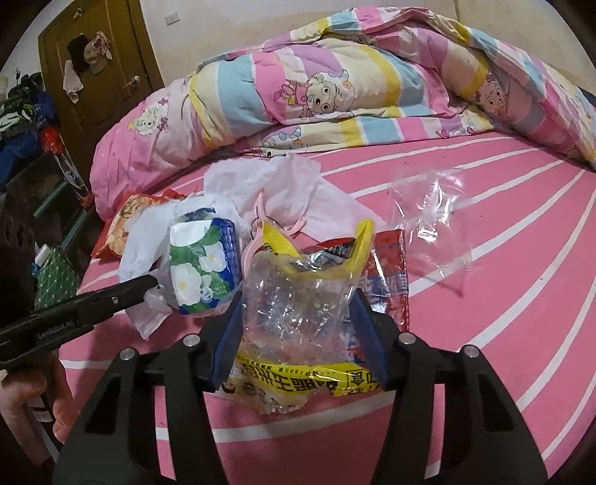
Q1. Is pixel (398, 201) nearer than 41 centimeters to the camera or not?
A1. Yes.

Q2. Looking at this photo, is pixel (342, 81) farther from the camera than pixel (157, 181)?
A2. No.

Q3. What is the depth value of pixel (360, 111)? Tell me briefly.
A3. Estimated at 35.5 centimeters.

Q4. What's the as-the-crow-flies distance from pixel (398, 201) to pixel (157, 181)? Tell me briefly.
A4. roughly 43.8 centimeters

Q5. Are the camera and pixel (254, 116) more than 17 centimeters apart?
A5. Yes.

Q6. How far into the scene is pixel (253, 138), counting from the camera? Tell me briefly.
A6. Somewhere near 40.2 centimeters.

Q7. How far away does pixel (267, 134) sit from the point where this was shot? Tell me briefly.
A7. Depth: 38.8 centimeters.

Q8. Please give distance of pixel (267, 134) from pixel (254, 116). Answer in a sentence.
A8. It's about 4.3 centimeters.

